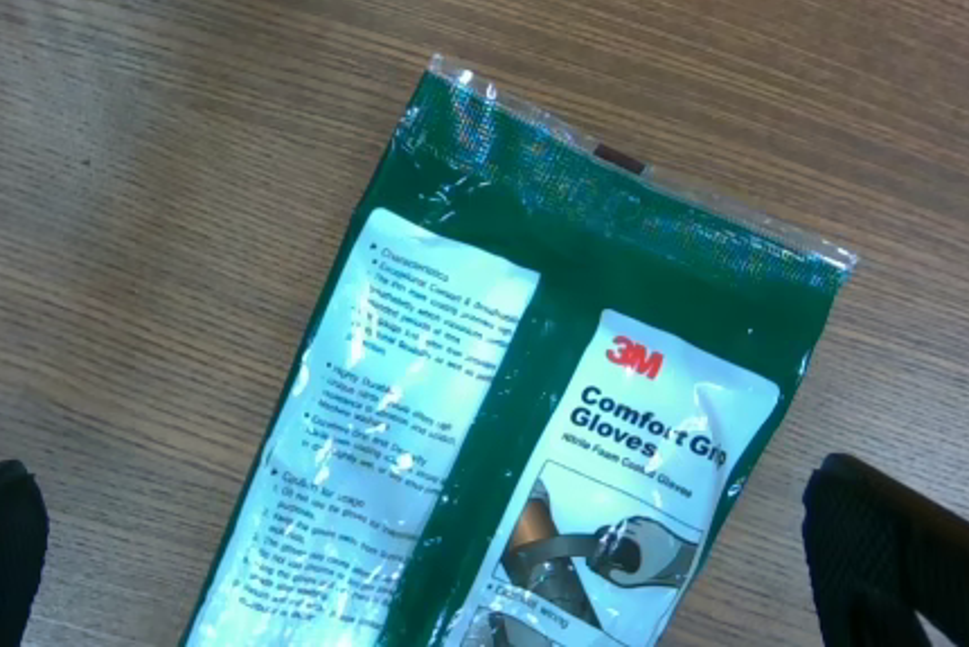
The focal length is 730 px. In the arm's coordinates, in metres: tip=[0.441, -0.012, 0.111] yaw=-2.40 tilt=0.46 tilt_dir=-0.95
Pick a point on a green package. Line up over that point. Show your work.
Green package: pixel (566, 323)
Where the gripper would land: (397, 362)
Error right in the picture ≈ 0.048 m
Error up in the picture ≈ 0.011 m
Picture right, in the arm's axes = (cos(yaw), sin(yaw)) = (cos(-2.40), sin(-2.40)) = (-0.737, -0.675)
Picture up, in the arm's axes = (-sin(yaw), cos(yaw)) = (0.675, -0.737)
Move = error right · picture right + error up · picture up = 0.048 · (-0.737, -0.675) + 0.011 · (0.675, -0.737) = (-0.028, -0.041) m
Goal = tip + move = (0.441, -0.012) + (-0.028, -0.041) = (0.413, -0.053) m
Length of the move = √((-0.028)² + (-0.041)²) = 0.050 m
Lined up to begin with (within 0.02 m)? 0.050 ≥ 0.02, so no
